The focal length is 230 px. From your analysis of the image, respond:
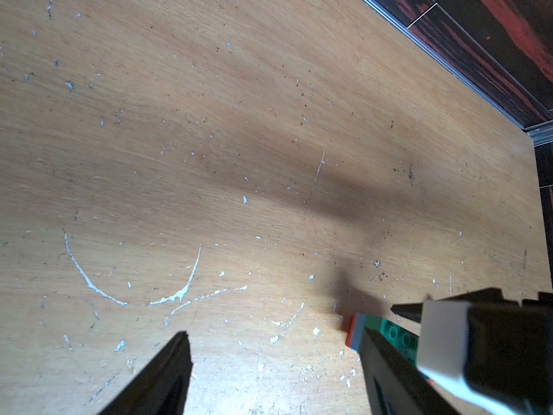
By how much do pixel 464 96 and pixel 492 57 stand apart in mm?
81

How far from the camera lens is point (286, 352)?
0.232 meters

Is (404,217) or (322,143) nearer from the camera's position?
(322,143)

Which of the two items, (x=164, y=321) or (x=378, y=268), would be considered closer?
(x=164, y=321)

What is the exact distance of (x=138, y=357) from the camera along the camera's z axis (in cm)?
17.7

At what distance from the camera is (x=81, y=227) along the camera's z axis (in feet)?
0.570

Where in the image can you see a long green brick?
(397,334)

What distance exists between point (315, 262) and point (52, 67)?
11.33 inches

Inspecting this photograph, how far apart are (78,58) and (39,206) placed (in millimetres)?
119

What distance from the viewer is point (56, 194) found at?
17.0 cm

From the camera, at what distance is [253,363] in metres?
0.216

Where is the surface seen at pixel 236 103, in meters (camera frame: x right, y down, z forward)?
(-0.043, -0.105, 0.252)

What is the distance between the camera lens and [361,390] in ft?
0.246

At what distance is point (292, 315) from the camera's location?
0.241 m

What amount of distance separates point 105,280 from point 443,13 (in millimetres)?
626

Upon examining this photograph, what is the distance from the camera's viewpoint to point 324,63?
1.068ft

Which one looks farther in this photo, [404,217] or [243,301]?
[404,217]

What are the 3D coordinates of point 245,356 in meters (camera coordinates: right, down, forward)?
(-0.029, 0.129, 0.214)
